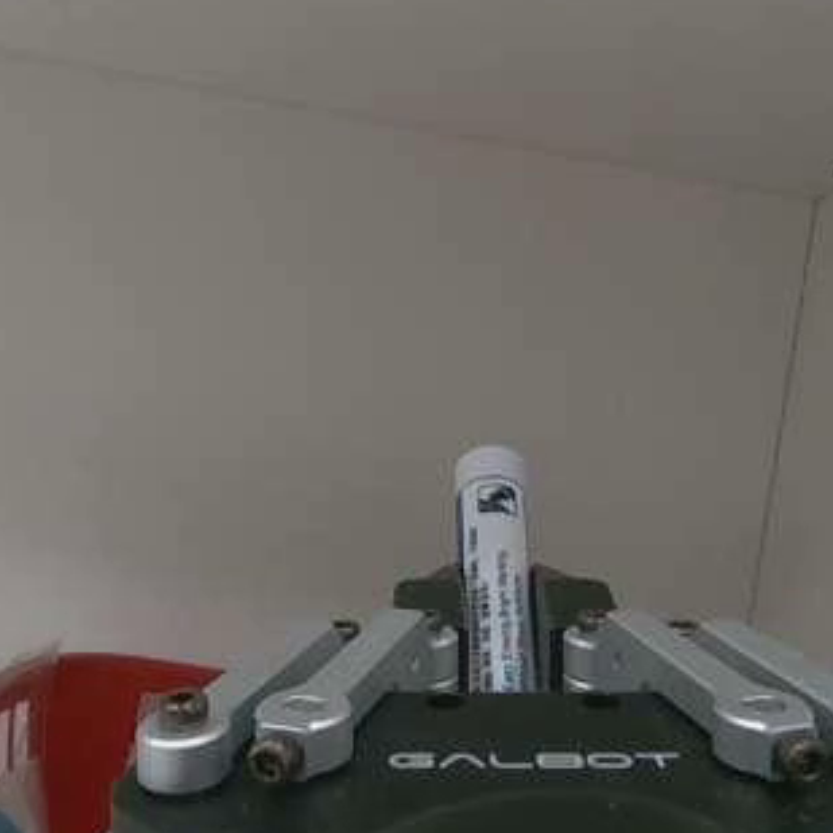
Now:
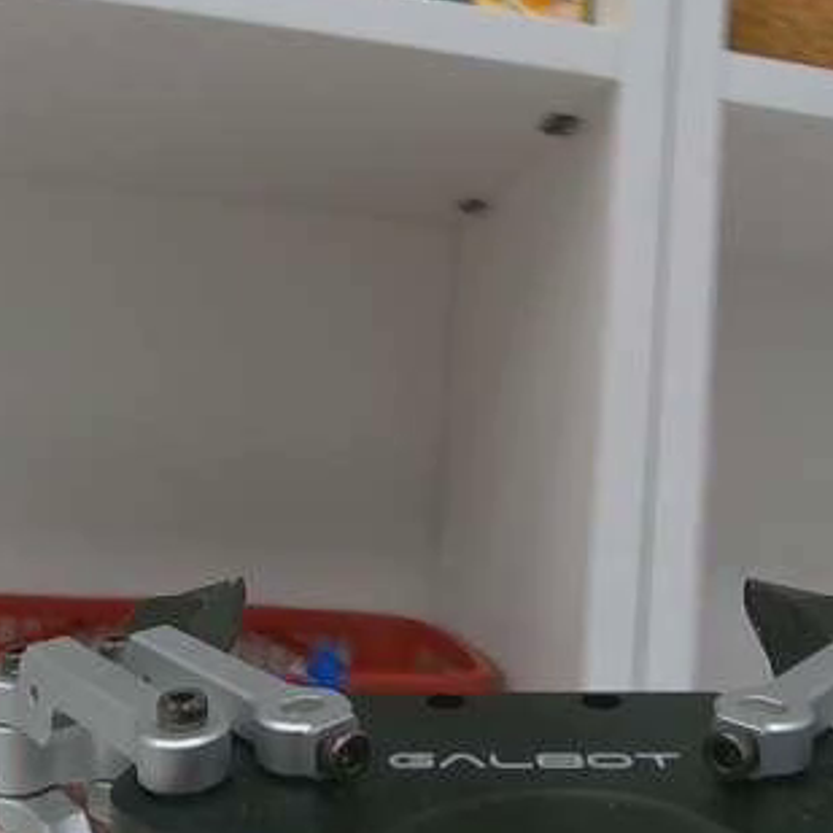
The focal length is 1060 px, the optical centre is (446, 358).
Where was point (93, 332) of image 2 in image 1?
[297, 312]
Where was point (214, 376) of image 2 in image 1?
[455, 385]
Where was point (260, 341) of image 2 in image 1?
[522, 341]
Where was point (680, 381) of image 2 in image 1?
out of view
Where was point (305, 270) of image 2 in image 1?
[593, 247]
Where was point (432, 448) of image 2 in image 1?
[751, 514]
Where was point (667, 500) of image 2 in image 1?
out of view
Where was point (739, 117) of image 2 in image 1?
out of view
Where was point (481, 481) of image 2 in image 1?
out of view
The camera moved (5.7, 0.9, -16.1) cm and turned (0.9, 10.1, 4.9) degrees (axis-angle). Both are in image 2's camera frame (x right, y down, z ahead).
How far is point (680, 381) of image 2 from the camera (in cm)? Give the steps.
In image 1: out of view, so can't triangulate
Depth by eye ≈ 35.2 cm
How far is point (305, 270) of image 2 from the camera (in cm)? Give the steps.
In image 1: (593, 247)
Lens distortion: small
Without the rotation = (593, 247) rotated by (-0.9, -10.1, -4.9) degrees = (396, 261)
Shift in x = 396 - 305 = 91 px
Pixels from centre = 396 - 446 = -50 px
Depth = (focal length * move right - pixels from centre * move ahead) / shift = (1060 * 5.7 - (-50) * (-16.1)) / 91 = (6042 - 805) / 91 = 5237 / 91 = 57.5 cm
